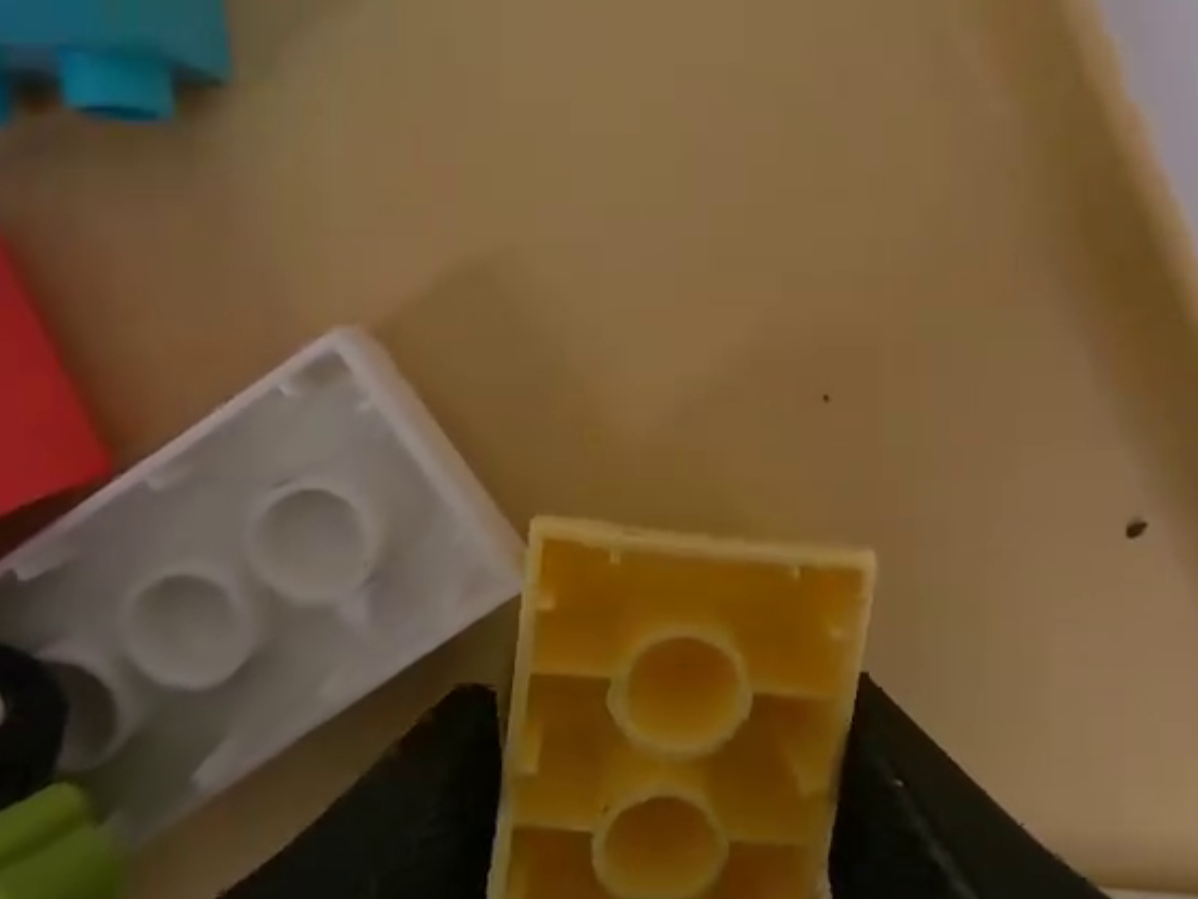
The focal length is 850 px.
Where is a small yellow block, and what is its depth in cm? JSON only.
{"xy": [688, 593], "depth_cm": 8.1}
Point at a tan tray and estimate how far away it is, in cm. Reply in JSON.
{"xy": [814, 217], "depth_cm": 9.5}
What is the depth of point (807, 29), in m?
0.092
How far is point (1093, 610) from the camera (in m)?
0.104
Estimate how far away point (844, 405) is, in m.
0.099
